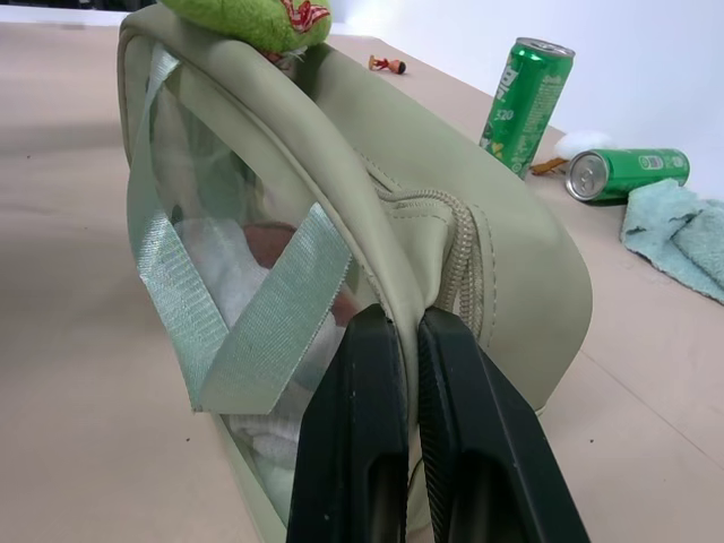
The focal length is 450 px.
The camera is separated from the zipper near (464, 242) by 107mm.
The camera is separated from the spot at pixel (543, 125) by 434mm.
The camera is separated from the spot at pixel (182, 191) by 204mm.
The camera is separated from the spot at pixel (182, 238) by 206mm.
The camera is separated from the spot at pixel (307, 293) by 117mm.
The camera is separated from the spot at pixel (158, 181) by 203mm.
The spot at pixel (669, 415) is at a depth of 278mm.
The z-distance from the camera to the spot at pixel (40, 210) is 318mm.
